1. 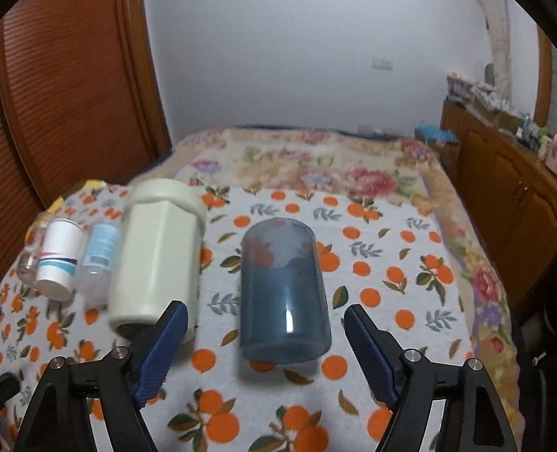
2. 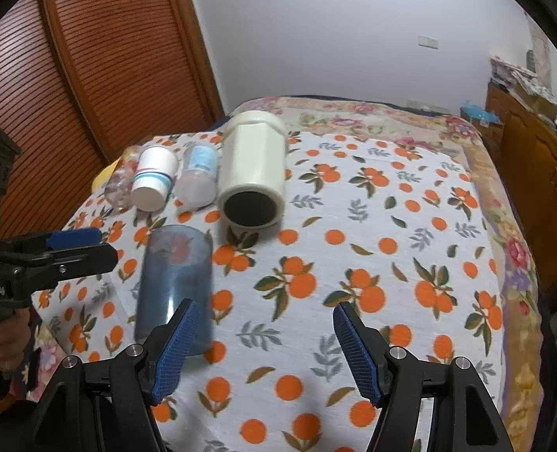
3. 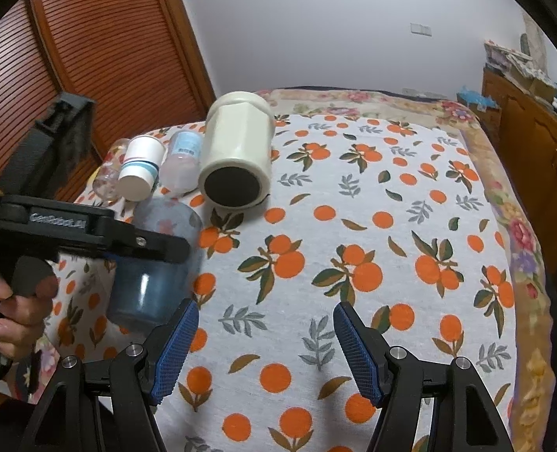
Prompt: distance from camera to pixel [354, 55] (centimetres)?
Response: 156.2 cm

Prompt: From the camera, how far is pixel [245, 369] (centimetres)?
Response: 14.5 cm

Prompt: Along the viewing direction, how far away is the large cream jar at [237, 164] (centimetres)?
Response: 20.1 cm

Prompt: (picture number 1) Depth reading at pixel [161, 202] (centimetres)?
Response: 19.0 cm

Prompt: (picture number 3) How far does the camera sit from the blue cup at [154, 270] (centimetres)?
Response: 15.3 cm

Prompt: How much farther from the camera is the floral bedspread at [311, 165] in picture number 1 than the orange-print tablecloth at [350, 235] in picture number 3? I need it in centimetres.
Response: 76.1 cm

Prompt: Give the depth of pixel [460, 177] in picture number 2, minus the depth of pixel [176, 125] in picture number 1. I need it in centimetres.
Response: -184.2 cm

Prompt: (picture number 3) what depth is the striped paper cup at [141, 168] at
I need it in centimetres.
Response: 27.9 cm

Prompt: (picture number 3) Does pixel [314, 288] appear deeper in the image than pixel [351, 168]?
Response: no

